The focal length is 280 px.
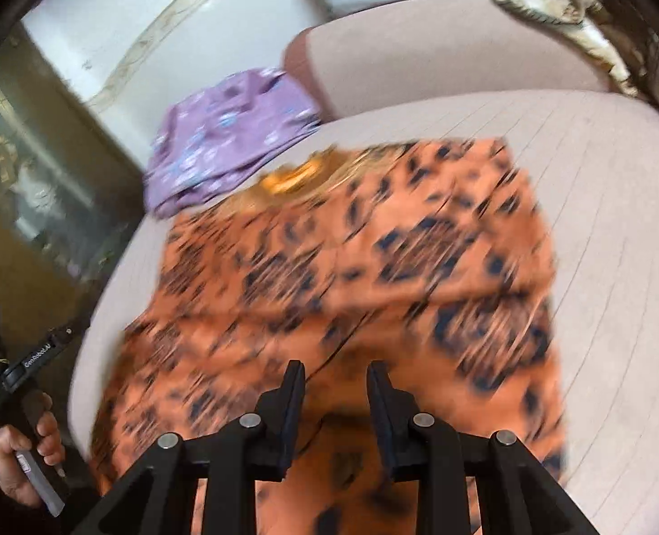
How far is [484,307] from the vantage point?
149 millimetres

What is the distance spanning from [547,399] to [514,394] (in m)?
0.021

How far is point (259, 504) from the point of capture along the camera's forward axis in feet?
0.411

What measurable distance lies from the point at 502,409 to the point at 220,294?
0.246 metres

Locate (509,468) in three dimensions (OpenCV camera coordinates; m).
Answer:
(0.048, 0.051, 0.047)

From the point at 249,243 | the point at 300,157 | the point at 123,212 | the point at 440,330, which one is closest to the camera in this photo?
the point at 440,330

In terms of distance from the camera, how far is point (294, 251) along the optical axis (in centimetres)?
24.3

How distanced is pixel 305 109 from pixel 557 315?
0.519 meters

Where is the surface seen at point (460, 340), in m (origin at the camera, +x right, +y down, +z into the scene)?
(0.078, 0.042, 0.148)

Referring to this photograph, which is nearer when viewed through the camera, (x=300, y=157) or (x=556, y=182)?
(x=556, y=182)

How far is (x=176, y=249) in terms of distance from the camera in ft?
1.172

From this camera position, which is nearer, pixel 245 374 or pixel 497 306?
pixel 497 306

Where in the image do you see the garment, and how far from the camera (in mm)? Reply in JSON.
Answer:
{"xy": [349, 269], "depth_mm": 211}

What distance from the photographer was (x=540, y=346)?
12.1 cm

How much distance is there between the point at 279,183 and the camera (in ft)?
1.202

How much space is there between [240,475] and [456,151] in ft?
0.942

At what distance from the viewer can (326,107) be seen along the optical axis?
0.494m

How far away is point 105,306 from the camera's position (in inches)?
18.76
